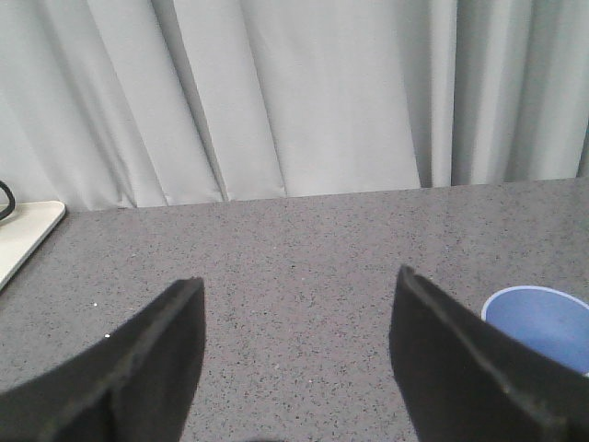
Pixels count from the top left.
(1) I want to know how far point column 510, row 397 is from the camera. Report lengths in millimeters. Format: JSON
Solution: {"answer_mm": 68}
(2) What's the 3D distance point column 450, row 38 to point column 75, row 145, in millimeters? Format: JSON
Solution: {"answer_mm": 518}
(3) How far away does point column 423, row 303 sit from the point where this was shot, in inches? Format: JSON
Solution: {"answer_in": 3.8}
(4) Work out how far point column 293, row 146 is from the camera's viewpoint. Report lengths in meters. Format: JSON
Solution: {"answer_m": 0.644}
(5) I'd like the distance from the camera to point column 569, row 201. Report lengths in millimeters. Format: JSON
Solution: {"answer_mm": 587}
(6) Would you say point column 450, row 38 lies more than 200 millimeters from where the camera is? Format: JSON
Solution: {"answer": true}
